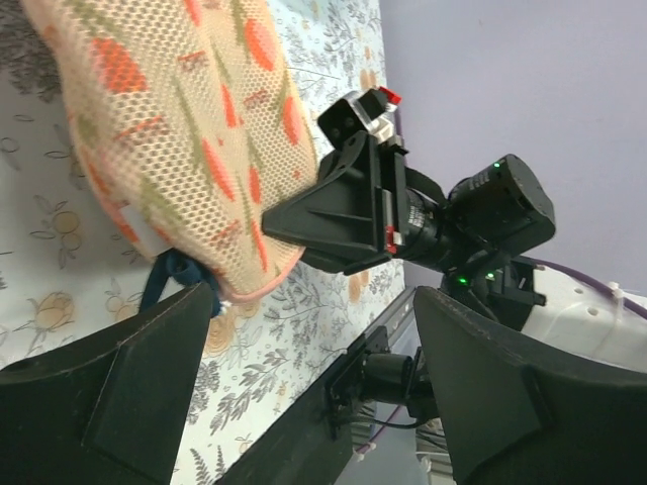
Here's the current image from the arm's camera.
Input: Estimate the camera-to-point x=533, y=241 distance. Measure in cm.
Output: 30.4 centimetres
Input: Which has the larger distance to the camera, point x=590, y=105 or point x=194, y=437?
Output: Point x=590, y=105
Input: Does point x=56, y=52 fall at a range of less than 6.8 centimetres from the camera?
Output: No
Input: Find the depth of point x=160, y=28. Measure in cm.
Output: 15.6 centimetres
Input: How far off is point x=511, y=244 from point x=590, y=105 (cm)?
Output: 43.1 centimetres
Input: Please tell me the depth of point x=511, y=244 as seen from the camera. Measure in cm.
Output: 31.1 centimetres
